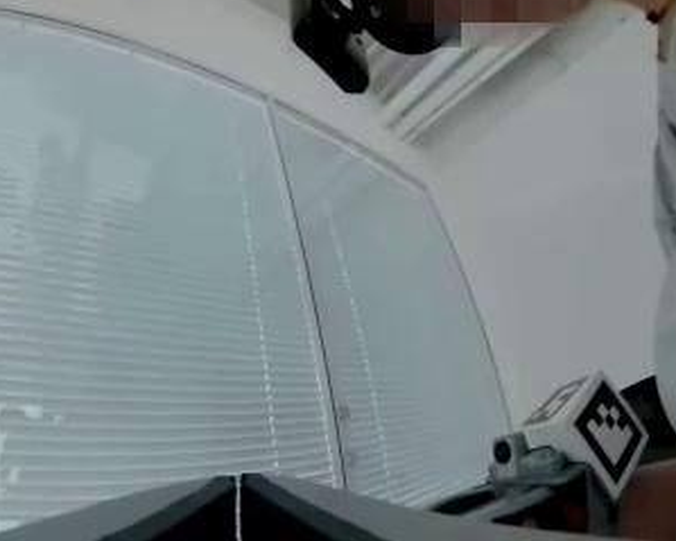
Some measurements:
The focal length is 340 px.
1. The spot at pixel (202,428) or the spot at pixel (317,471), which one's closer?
The spot at pixel (202,428).
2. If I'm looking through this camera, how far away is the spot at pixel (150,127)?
82.0 cm.
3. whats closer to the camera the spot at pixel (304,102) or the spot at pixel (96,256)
The spot at pixel (96,256).
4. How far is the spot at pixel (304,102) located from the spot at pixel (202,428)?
145.8 cm.
